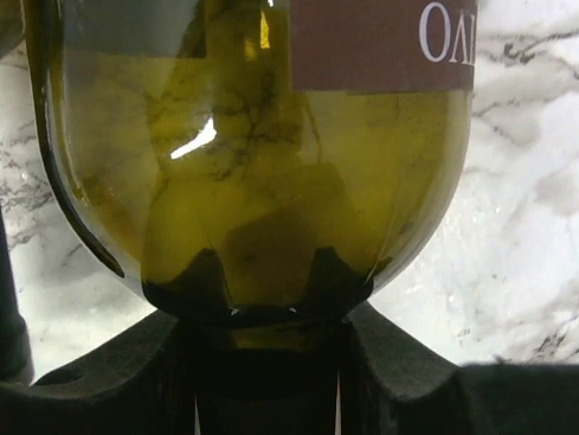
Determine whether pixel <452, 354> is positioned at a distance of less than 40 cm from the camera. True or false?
True.

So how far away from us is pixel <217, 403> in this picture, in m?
0.106

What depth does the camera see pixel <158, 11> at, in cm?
7.2

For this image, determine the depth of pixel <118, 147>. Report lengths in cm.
8.0

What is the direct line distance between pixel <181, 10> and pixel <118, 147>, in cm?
2.3

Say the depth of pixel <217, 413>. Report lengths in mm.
107

